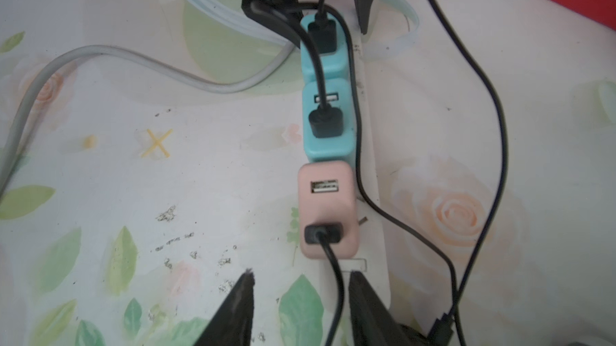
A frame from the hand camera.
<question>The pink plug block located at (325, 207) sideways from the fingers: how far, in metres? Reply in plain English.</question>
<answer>0.011 meters to the right to line up with the pink plug block located at (325, 207).</answer>
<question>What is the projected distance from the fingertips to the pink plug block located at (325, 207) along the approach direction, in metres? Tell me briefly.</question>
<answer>Something like 0.023 meters.</answer>
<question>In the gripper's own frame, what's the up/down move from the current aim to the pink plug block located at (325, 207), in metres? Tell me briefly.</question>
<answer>Target offset 0.017 meters up.</answer>
